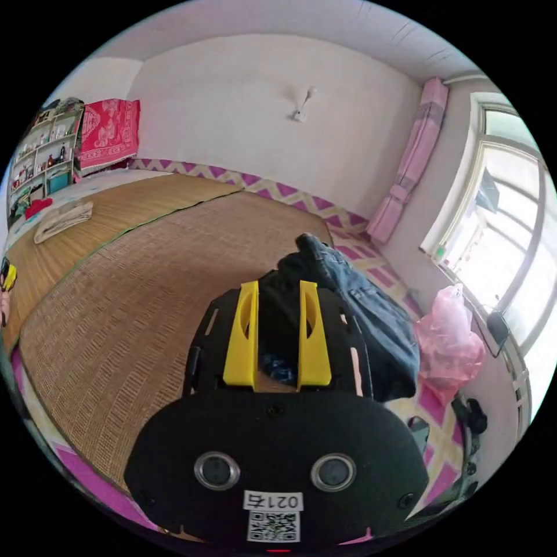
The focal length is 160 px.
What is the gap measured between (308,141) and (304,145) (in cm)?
8.0

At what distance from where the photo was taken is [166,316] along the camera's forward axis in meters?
0.412

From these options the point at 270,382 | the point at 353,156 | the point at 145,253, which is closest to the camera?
the point at 270,382

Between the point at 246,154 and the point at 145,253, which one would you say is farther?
the point at 246,154

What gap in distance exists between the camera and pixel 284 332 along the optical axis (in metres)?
0.403

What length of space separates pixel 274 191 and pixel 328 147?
90.5cm

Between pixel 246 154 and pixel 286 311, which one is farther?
pixel 246 154

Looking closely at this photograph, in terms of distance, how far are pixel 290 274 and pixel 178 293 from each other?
1.234 ft

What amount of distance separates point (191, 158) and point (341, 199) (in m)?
2.204

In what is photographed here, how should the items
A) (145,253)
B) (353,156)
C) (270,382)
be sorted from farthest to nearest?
(353,156)
(145,253)
(270,382)

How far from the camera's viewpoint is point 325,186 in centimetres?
182.1

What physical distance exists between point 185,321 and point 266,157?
2127 mm

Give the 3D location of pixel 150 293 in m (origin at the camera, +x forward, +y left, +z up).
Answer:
(0.439, 0.430, -0.033)

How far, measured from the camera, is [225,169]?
71.71 inches

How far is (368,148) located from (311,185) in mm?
909

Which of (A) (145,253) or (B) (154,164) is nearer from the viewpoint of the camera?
(A) (145,253)

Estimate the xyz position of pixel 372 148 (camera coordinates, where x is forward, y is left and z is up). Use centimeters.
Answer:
(142.2, -112.5, 167.6)

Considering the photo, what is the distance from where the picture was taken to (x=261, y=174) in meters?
1.834

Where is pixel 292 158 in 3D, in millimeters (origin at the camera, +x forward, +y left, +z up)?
(1677, -138, 1549)

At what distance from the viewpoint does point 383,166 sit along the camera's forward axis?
1528mm

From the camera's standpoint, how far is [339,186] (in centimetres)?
179.2

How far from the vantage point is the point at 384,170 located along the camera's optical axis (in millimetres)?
1547

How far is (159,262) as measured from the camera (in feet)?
1.804
